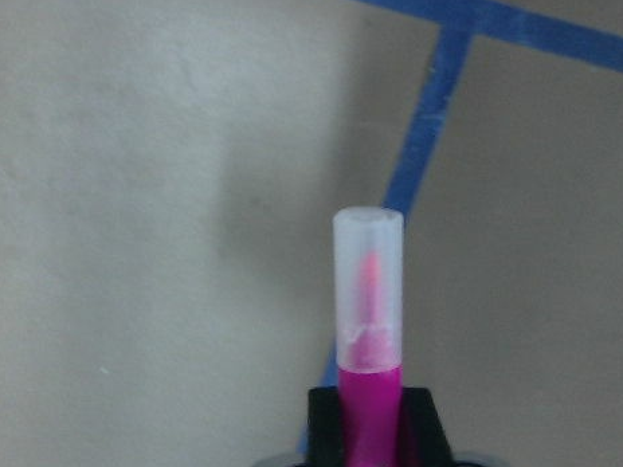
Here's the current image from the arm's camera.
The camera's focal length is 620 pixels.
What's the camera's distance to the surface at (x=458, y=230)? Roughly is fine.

21 centimeters

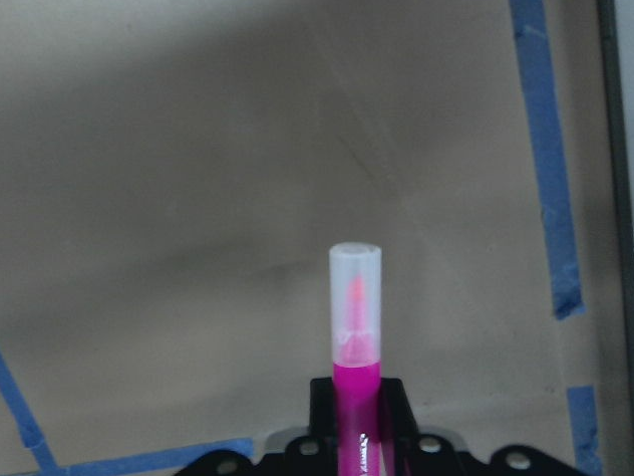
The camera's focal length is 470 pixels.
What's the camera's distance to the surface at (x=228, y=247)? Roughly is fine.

18 centimeters

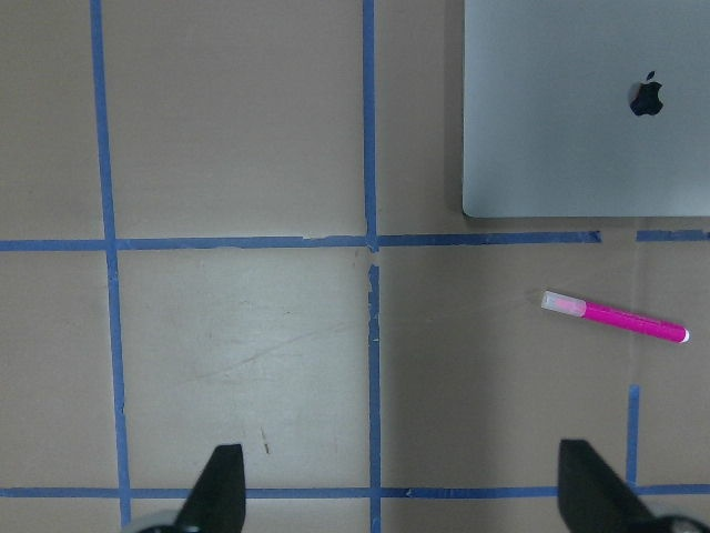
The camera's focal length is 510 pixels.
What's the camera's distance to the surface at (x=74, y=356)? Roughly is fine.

48 centimeters

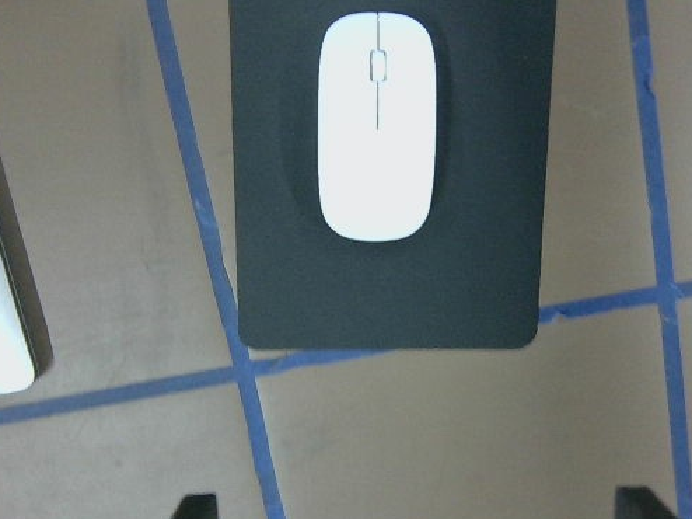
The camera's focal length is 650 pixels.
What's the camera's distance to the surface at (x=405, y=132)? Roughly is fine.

32 centimeters

